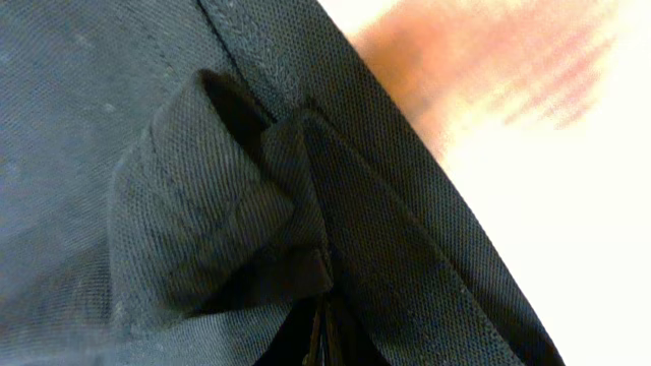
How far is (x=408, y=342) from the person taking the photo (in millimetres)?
90

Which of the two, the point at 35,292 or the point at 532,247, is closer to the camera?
the point at 532,247

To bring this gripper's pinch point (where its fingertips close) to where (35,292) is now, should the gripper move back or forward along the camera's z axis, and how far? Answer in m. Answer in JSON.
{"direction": "forward", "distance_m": 0.018}

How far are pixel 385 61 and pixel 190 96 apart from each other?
0.048m

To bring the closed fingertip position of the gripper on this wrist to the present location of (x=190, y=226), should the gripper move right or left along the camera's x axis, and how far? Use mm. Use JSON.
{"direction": "left", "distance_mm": 34}

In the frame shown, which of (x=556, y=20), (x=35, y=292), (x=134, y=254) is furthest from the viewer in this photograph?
(x=35, y=292)

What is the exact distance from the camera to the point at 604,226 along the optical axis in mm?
82

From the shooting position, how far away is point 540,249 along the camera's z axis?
0.086 m

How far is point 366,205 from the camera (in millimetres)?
85

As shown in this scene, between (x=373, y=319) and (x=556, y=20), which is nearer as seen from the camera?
(x=556, y=20)

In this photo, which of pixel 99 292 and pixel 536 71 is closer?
pixel 536 71

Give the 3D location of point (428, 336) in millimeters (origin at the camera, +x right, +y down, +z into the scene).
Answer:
(29, 42, 89)

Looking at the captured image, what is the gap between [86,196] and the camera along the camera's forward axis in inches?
4.00

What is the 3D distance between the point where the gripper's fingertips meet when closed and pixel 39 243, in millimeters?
97

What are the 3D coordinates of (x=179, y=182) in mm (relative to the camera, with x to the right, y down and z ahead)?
(-37, 0, 84)

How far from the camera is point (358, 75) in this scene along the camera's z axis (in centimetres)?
7.6

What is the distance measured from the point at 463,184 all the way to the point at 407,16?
1.65 inches

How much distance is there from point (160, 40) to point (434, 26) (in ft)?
0.217

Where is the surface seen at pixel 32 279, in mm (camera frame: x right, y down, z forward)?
(-101, 34, 114)

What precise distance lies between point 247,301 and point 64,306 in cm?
6.4

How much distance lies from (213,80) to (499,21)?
6.7 centimetres

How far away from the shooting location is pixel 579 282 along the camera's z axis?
88mm

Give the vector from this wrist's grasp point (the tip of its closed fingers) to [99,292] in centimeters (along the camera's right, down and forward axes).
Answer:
(-7.1, 0.0, 0.9)

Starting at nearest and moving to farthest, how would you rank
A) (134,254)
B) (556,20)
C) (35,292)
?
(556,20)
(134,254)
(35,292)

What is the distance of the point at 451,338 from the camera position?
0.289ft

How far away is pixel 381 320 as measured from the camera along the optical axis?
90 mm
